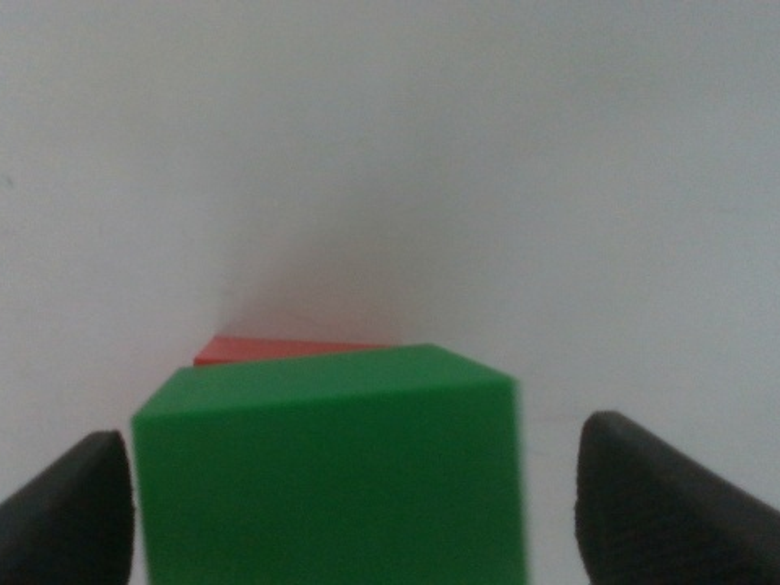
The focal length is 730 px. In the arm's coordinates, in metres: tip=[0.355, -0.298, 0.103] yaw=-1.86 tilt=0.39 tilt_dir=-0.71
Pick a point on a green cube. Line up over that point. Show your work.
Green cube: pixel (330, 473)
Where the gripper would land: (362, 484)
Error right in the picture ≈ -0.007 m
Error up in the picture ≈ 0.004 m
Picture right, in the arm's axes = (cos(yaw), sin(yaw)) = (cos(-1.86), sin(-1.86)) = (-0.285, -0.958)
Picture up, in the arm's axes = (-sin(yaw), cos(yaw)) = (0.958, -0.285)
Move = error right · picture right + error up · picture up = -0.007 · (-0.285, -0.958) + 0.004 · (0.958, -0.285) = (0.006, 0.006) m
New position = tip + move = (0.355, -0.298) + (0.006, 0.006) = (0.361, -0.292) m
Distance to move = √(0.006² + 0.006²) = 0.008 m
Lined up to begin with (within 0.02 m)? 0.008 < 0.02, so yes
